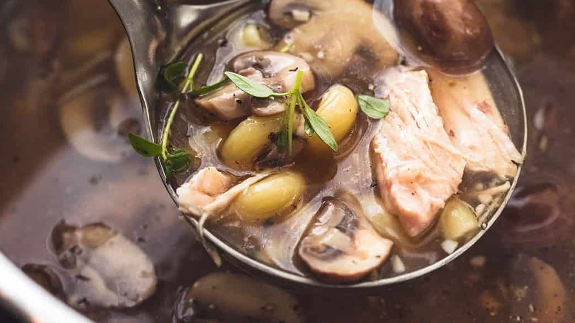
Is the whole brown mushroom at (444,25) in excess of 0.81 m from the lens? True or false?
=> False.
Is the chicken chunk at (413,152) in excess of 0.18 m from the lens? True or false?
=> True.
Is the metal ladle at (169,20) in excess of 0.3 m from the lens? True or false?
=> True.
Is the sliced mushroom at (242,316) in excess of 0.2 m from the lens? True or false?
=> True.
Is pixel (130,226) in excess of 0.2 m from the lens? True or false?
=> True.
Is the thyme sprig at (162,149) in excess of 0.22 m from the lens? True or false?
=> True.
